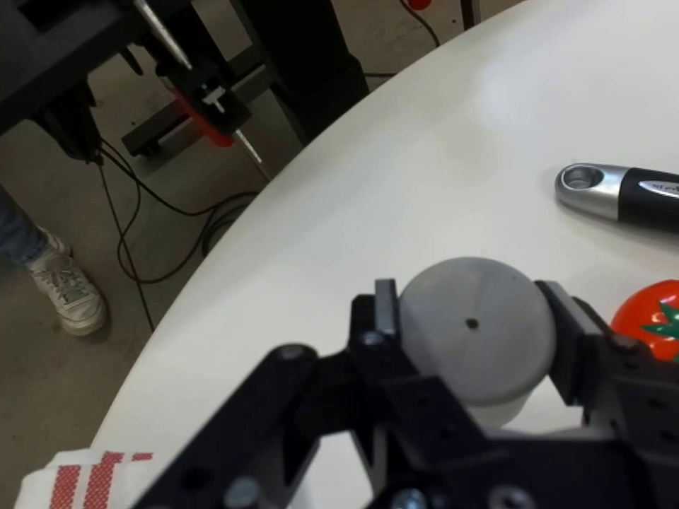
depth of the surface at (175,353)
Roughly is fine. Don't use digits.
three hundred five millimetres

What's the camera-distance offset of the surface at (39,177) beyond the surface at (50,247)? Roughly is fine. Don't use digits.
two hundred seventy-seven millimetres

I need to know which is nearer the camera, the surface at (298,305) or the surface at (95,355).
the surface at (298,305)

What depth would a depth sensor at the camera report for the surface at (160,239)? Roughly is fine. Don't use digits.
one thousand two hundred ninety-six millimetres

Say the depth of the surface at (403,227). Roughly is fine. Don't use digits.
two hundred ninety-seven millimetres

How long would a straight line from the surface at (39,177) to the surface at (175,353) be? Roughly is fine. Don't use digits.
one thousand four hundred fifty-six millimetres

How much distance lies between the surface at (50,247) and the surface at (298,305), point to point? Roughly is fine. Don't use digits.
one thousand one hundred forty-seven millimetres

